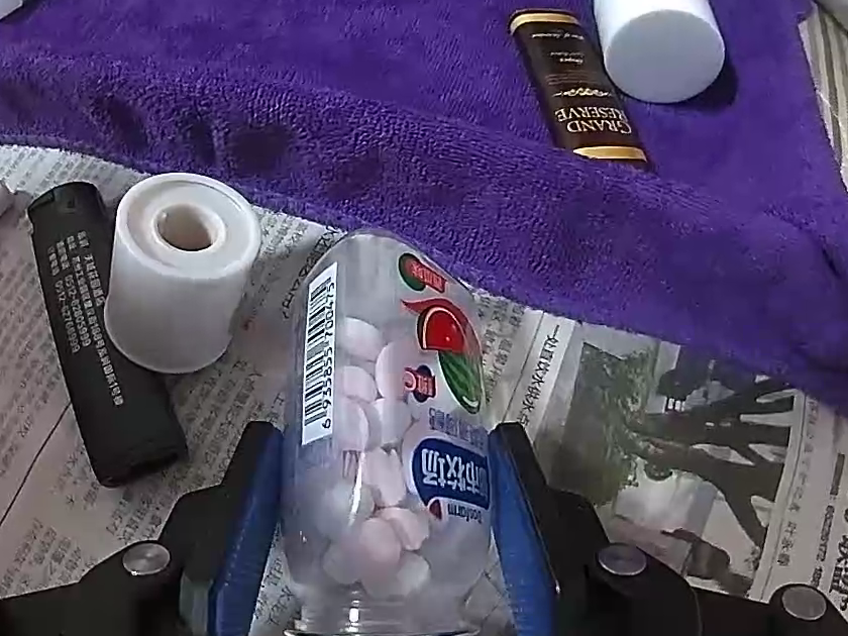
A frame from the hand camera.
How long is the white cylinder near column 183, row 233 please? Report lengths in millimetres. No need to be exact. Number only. 40
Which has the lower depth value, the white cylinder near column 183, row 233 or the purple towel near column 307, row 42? white cylinder
